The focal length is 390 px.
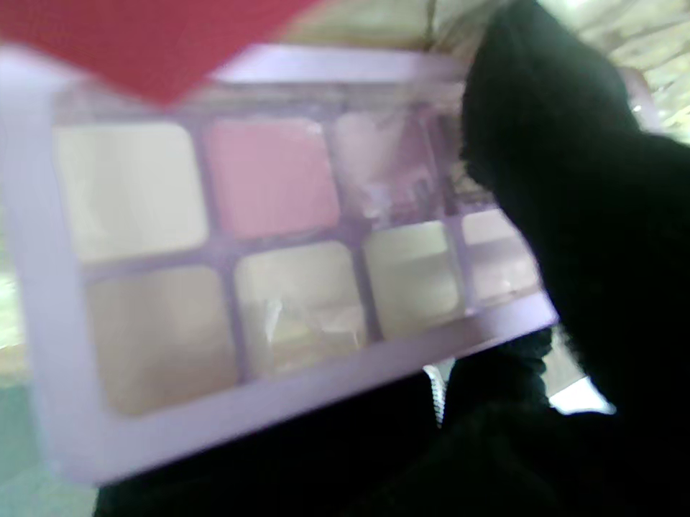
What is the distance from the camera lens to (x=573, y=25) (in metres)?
0.075

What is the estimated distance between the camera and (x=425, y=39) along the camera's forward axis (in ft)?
0.223

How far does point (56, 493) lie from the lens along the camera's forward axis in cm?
27.3

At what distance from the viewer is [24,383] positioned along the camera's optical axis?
0.955ft

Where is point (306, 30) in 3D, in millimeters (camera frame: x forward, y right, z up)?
(56, -6, 33)

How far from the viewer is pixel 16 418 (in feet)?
0.924

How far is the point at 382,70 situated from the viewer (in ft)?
0.231

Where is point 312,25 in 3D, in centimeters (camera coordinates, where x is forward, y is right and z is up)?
(5.6, -0.5, 3.3)

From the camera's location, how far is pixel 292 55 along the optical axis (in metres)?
0.063

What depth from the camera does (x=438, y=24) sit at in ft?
0.213

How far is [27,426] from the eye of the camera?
0.926 feet
